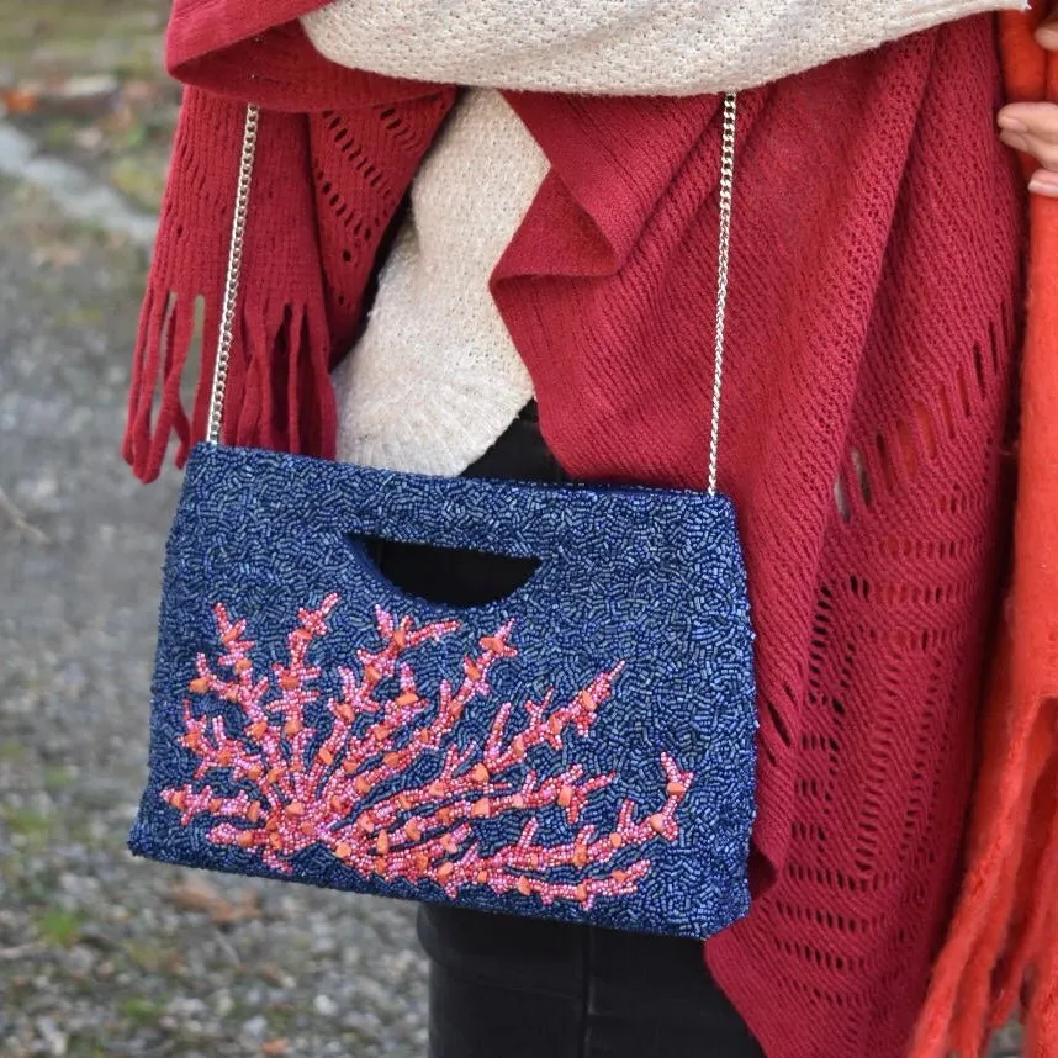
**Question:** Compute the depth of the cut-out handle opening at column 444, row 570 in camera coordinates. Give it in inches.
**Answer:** 45.9

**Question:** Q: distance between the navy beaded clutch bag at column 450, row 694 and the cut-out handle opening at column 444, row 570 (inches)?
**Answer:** 3.4

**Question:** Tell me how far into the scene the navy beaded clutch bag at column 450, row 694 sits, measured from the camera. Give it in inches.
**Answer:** 43.2

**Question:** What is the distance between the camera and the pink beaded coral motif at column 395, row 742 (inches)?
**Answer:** 43.5

